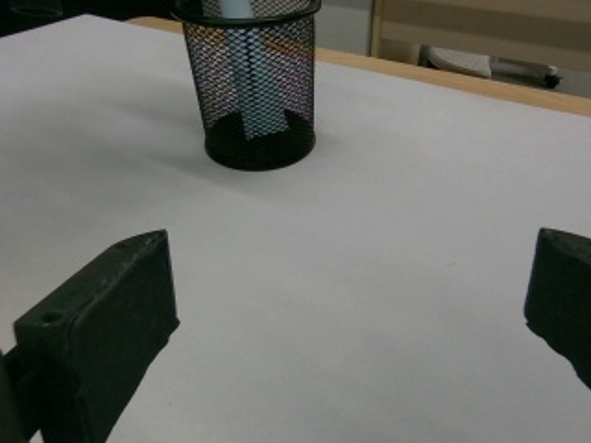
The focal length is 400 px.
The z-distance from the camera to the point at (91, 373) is 65 millimetres.
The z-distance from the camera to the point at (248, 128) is 262 millimetres.
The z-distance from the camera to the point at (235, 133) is 266 millimetres.
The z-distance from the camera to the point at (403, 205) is 245 millimetres.
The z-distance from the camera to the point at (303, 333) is 181 millimetres.
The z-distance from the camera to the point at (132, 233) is 235 millimetres.
